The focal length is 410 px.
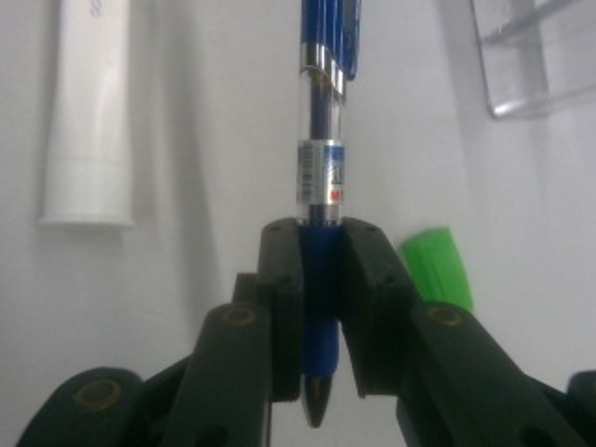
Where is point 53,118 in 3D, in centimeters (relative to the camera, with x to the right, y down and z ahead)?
(-7.2, -3.1, 11.5)

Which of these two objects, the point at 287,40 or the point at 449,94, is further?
the point at 449,94

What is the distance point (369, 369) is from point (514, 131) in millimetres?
215

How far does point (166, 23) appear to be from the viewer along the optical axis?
14.9 cm

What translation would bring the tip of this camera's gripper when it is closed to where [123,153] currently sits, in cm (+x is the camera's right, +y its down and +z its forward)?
(-5.7, -2.8, 0.8)

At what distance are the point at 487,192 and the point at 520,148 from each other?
0.041 m

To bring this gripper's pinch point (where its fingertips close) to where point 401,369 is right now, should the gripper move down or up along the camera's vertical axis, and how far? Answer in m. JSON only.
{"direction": "down", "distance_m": 0.018}

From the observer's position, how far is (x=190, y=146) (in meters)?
0.150

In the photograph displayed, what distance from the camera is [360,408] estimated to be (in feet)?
0.579

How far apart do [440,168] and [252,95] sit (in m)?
0.103

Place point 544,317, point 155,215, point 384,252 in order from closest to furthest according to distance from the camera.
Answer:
point 384,252 < point 155,215 < point 544,317

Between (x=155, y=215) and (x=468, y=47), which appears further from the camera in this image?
(x=468, y=47)

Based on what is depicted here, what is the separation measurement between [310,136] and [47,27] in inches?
4.27

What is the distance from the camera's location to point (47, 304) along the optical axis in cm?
12.5

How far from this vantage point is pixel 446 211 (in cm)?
20.7

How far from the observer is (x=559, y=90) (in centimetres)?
25.5

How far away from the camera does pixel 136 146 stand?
0.141 metres

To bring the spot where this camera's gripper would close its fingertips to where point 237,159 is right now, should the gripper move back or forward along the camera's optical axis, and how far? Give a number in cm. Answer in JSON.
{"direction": "forward", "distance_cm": 4.6}

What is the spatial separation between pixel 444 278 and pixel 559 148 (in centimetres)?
13.8

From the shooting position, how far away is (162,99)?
0.480ft

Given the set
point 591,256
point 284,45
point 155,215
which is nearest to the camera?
point 155,215

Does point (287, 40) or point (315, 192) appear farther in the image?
point (287, 40)

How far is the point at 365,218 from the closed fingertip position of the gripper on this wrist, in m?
0.077

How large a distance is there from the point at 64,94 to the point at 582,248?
0.290m

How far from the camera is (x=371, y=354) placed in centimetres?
6.9

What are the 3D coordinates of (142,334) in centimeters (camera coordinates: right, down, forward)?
(-5.4, 3.8, 13.8)

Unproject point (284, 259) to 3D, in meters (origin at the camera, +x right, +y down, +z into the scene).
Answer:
(-0.003, 0.007, 0.075)
